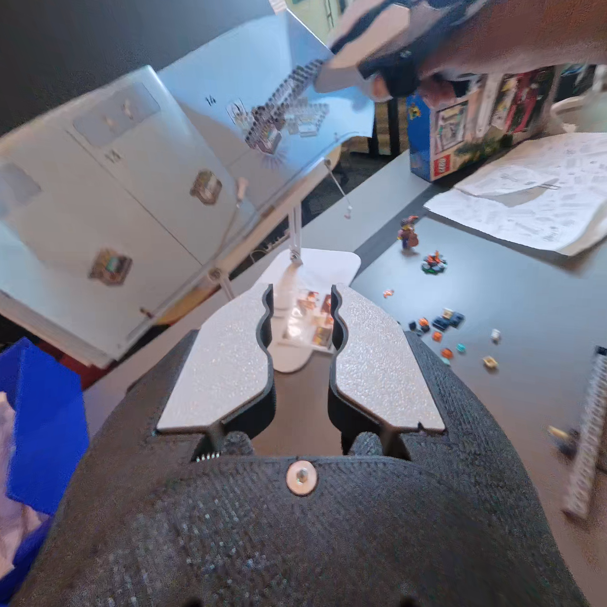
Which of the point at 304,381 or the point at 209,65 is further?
the point at 304,381

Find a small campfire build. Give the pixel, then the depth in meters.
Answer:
(434, 262), 0.346 meters

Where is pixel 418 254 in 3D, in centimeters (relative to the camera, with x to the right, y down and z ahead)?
(17.0, -7.3, 37.8)

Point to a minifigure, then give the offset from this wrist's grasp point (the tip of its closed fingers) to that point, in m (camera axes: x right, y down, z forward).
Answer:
(407, 235), offset (0.155, -0.093, 0.234)

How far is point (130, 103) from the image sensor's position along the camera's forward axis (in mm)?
176

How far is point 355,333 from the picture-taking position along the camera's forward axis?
3.67 inches

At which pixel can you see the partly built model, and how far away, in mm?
[588, 437], 187 mm

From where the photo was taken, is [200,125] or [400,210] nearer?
[200,125]

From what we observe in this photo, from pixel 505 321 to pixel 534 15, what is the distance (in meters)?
0.24

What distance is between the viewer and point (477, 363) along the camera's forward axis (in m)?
0.26

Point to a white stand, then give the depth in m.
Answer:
[315, 262], 0.438 m

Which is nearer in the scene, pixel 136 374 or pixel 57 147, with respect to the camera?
pixel 57 147

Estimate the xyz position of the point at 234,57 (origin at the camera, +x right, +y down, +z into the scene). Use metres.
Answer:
(-0.062, -0.221, 0.229)

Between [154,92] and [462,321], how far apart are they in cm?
35.2

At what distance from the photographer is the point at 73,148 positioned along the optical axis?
0.546 feet

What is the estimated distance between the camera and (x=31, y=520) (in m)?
0.26

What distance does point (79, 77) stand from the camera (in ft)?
0.57

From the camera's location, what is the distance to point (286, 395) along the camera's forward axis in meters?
0.30

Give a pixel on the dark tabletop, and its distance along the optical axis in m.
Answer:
(512,295), 0.289 m

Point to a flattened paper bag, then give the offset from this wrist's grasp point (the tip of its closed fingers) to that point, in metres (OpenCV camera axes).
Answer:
[532, 203], offset (0.323, -0.132, 0.215)

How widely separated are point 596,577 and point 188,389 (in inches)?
10.65

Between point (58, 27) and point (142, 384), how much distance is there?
251mm

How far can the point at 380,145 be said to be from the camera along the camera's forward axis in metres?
2.34
